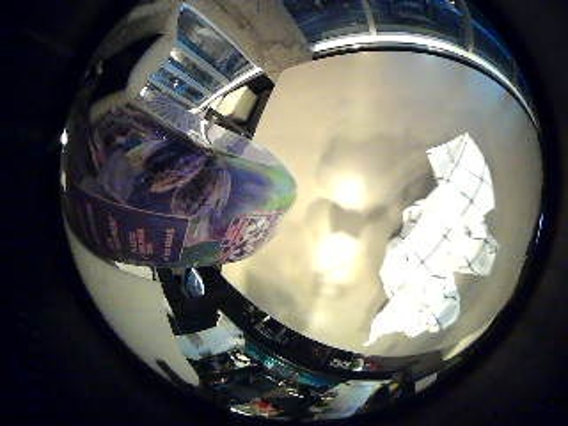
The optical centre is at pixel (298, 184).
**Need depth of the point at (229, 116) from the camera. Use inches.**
56.9 inches

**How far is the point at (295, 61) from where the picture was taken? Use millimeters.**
1057 millimeters

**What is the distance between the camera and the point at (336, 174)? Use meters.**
0.301 meters

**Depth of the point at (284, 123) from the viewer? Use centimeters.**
42.6 centimeters

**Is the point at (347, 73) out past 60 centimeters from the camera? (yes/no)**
no

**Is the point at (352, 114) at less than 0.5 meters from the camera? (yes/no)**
yes

